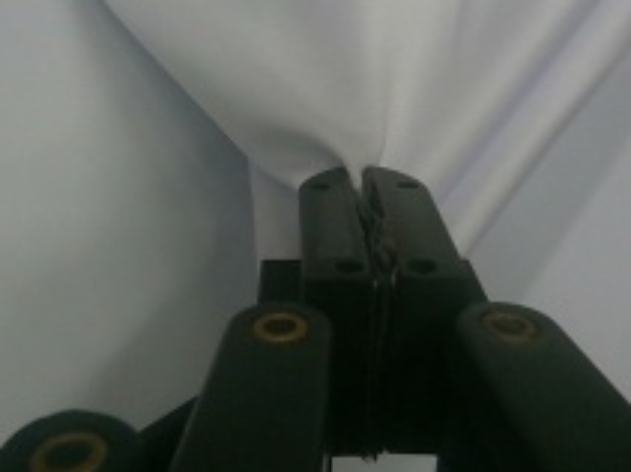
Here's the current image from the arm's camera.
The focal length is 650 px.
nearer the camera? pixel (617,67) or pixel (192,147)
pixel (192,147)
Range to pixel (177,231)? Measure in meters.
0.141
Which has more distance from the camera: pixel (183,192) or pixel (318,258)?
pixel (183,192)
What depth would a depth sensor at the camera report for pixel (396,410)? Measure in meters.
0.085
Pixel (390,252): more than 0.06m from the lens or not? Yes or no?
yes
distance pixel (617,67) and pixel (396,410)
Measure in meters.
0.132
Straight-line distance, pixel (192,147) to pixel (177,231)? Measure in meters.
0.020
